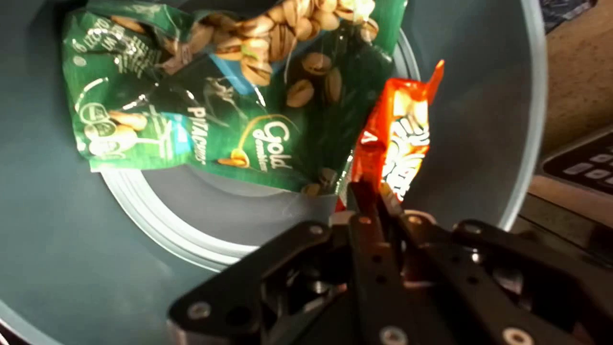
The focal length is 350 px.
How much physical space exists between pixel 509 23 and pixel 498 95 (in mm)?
36

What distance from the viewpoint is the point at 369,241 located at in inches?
4.34

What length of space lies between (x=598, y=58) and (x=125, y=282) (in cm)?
42.9

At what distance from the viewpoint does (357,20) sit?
0.206 metres

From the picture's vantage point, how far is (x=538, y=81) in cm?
17.4

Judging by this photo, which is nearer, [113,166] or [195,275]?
[113,166]

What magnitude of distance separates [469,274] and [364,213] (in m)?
0.050

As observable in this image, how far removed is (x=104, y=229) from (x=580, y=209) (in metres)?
0.318

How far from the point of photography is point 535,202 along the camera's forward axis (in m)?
0.258

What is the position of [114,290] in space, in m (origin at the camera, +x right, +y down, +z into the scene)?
(-0.127, 0.076, 0.229)

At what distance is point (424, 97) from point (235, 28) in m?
0.106

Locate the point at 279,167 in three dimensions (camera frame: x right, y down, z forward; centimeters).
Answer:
(-1.9, -0.3, 22.3)

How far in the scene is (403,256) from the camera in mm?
127

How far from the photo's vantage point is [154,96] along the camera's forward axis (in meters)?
0.195

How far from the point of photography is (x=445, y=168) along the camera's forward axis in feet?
0.740

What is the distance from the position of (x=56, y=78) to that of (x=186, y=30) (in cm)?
8.8

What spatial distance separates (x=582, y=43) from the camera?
30.9cm

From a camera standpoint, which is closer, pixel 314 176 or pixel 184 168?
pixel 314 176

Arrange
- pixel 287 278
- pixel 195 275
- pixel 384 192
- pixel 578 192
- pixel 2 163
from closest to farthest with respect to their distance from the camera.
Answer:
pixel 287 278, pixel 384 192, pixel 2 163, pixel 578 192, pixel 195 275

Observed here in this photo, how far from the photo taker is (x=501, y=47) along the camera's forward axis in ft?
0.597

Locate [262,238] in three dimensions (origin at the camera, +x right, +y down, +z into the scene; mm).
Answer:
(-36, 51, 273)

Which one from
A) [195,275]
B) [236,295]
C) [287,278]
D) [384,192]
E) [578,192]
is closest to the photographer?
[236,295]
